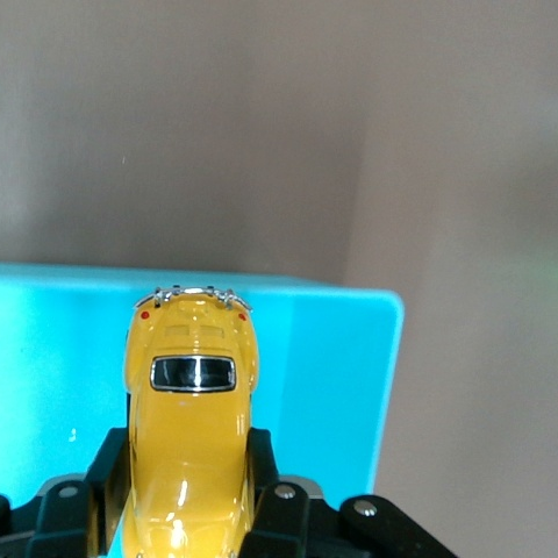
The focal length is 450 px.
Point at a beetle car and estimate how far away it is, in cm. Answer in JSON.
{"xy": [187, 430], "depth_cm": 13.9}
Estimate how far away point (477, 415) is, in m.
0.423
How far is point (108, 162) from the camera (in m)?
0.272
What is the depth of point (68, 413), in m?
0.289
